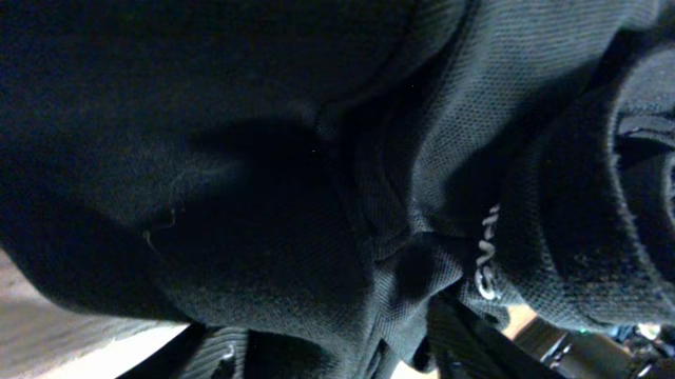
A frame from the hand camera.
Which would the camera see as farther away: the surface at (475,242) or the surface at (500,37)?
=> The surface at (475,242)
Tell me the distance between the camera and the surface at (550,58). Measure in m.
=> Around 0.06 m
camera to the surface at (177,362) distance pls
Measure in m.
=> Around 0.06 m
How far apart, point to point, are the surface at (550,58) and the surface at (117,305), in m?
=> Around 0.09 m
